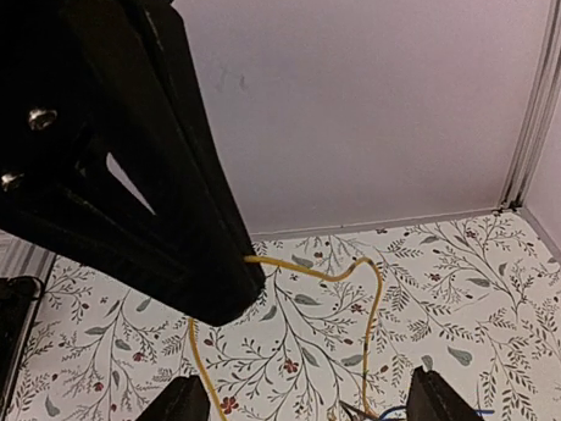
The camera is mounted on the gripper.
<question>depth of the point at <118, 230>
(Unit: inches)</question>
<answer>About 4.0 inches</answer>
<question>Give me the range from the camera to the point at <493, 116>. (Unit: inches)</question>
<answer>About 21.4 inches</answer>
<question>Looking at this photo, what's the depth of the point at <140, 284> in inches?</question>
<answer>About 3.8 inches</answer>
